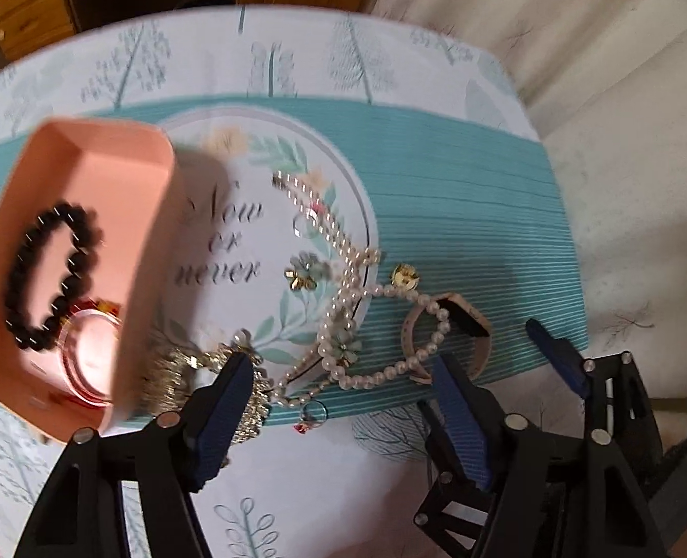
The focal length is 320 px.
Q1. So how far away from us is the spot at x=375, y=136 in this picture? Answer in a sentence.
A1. Looking through the camera, the spot at x=375, y=136 is about 0.224 m away.

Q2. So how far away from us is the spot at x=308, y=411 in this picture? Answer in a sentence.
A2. Looking through the camera, the spot at x=308, y=411 is about 0.177 m away.

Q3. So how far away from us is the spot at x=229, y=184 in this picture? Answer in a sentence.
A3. Looking through the camera, the spot at x=229, y=184 is about 0.188 m away.

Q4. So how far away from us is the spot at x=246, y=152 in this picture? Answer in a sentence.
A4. Looking through the camera, the spot at x=246, y=152 is about 0.195 m away.

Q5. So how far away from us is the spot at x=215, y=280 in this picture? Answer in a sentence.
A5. Looking through the camera, the spot at x=215, y=280 is about 0.176 m away.

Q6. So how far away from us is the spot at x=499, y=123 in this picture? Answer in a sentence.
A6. Looking through the camera, the spot at x=499, y=123 is about 0.272 m away.

